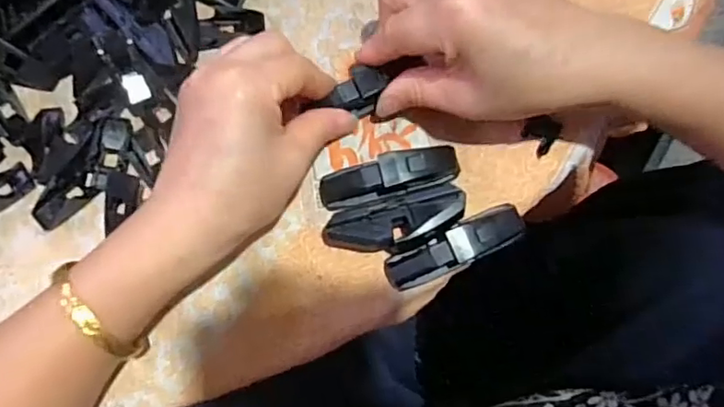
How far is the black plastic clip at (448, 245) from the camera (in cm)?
30.3
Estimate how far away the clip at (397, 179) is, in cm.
30.9
